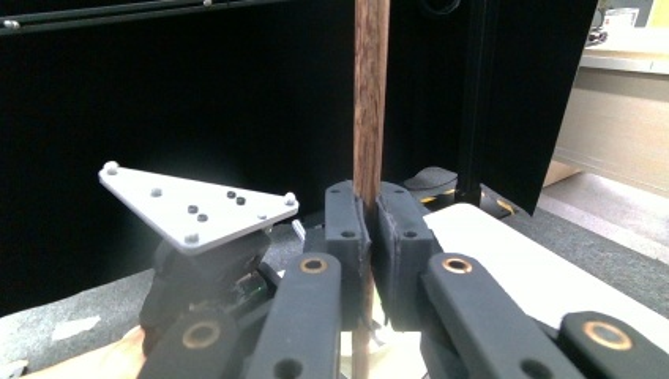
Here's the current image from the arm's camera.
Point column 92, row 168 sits 105.9 centimetres from the camera.
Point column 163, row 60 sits 102.1 centimetres from the camera.
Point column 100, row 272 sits 121.7 centimetres from the camera.
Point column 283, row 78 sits 123.6 centimetres from the camera.
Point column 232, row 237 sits 15.1 centimetres from the camera.
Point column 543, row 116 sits 123.8 centimetres from the camera.
